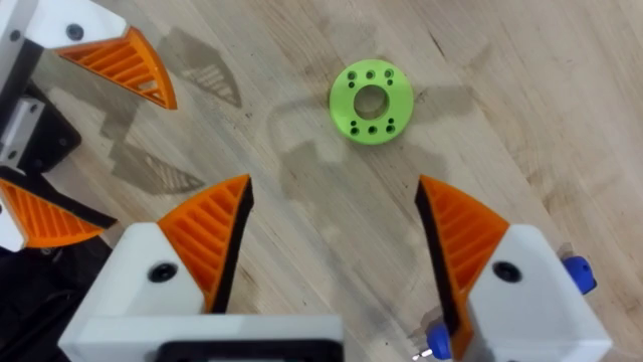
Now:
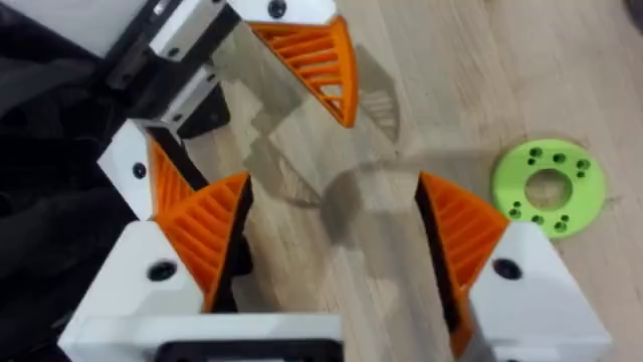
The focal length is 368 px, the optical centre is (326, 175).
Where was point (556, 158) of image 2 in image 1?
[368, 75]
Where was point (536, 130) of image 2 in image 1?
[348, 56]
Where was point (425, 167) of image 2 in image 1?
[276, 118]
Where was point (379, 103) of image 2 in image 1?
[212, 76]
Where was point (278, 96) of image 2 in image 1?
[119, 99]
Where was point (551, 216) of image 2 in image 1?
[380, 123]
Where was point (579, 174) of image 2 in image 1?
[388, 82]
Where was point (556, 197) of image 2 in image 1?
[378, 107]
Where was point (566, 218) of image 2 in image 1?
[391, 120]
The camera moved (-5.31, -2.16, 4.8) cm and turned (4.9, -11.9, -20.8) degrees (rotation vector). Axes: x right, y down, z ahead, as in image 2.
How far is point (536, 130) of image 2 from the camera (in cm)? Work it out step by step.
Match in image 1: (348, 56)
Lens distortion: small
Without the rotation = (348, 56) rotated by (-4.9, 11.9, 20.8) degrees = (461, 115)
Parallax in x = 461 - 536 = -75 px
Pixels from centre = 461 - 326 = 135 px
Depth = (focal length × move right - pixels from centre × move ahead) / parallax = (368 × (-5.31) - 135 × 4.8) / (-75) = (-1954.08 - 648) / (-75) = -2602.08 / (-75) = 34.7 cm
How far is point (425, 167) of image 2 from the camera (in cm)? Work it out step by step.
Match in image 1: (276, 118)
Lens distortion: small
Without the rotation = (276, 118) rotated by (-4.9, 11.9, 20.8) degrees = (369, 149)
Parallax in x = 369 - 425 = -56 px
Pixels from centre = 369 - 326 = 43 px
Depth = (focal length × move right - pixels from centre × move ahead) / parallax = (368 × (-5.31) - 43 × 4.8) / (-56) = (-1954.08 - 206.4) / (-56) = -2160.48 / (-56) = 38.6 cm
